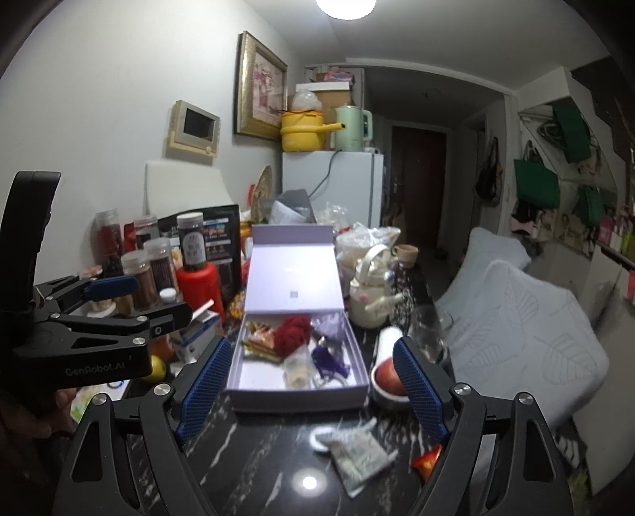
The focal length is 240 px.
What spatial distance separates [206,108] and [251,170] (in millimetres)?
414

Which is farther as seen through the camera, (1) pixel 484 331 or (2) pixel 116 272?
(1) pixel 484 331

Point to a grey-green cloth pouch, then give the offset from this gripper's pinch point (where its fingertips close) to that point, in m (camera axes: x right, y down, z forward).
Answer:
[357, 457], offset (0.057, 0.201, 0.113)

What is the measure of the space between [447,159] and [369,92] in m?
1.806

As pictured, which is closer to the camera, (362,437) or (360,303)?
(362,437)

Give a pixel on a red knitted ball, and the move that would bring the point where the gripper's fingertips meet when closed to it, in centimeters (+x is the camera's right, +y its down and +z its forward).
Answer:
[292,334], offset (-3.9, 8.3, 32.5)

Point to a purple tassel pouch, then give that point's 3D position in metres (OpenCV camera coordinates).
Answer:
(330, 361), at (0.033, 0.168, 0.431)

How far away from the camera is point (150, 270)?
38.6cm

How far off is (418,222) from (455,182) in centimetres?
92.3

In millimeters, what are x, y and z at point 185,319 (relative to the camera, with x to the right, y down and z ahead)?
(-90, 34, 155)

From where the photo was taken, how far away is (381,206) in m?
1.157

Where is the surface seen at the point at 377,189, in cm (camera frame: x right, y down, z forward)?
(31.5, -39.7, 111.3)

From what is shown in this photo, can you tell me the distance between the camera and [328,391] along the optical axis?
33.8 centimetres

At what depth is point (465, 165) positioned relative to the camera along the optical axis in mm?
2671

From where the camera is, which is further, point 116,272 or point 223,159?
point 223,159

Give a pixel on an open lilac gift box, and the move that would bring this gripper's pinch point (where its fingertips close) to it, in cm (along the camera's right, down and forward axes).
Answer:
(298, 393), offset (-2.2, 14.7, 20.6)

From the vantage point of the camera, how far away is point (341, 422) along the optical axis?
33.5cm

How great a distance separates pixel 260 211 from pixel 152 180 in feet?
1.365

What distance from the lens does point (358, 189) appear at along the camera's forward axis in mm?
1133

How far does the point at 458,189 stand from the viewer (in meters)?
2.941

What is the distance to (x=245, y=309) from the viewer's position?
1.738ft
